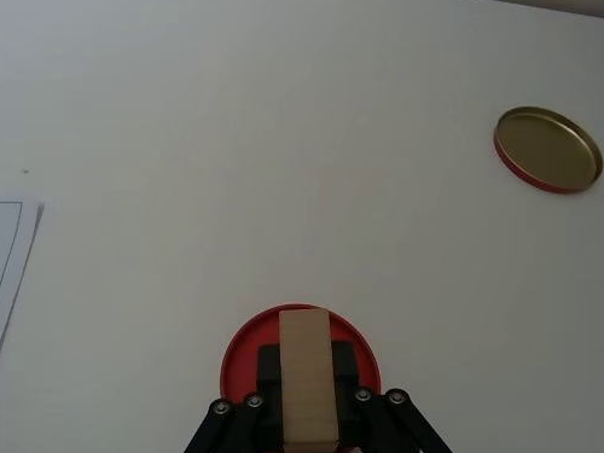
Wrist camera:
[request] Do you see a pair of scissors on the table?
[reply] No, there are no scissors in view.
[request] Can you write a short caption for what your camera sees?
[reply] A gripper holds a light wooden block above a round red object on a pale surface, with a gold-lined lid off to the right.
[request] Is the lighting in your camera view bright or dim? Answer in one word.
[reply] Dim
[request] Tell me the distance from the camera to the wooden stamp at (307, 363). Report lengths in centimetres. Answer in JSON.
[reply] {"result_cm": 15.2}
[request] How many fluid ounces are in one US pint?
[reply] 16 fluid ounces
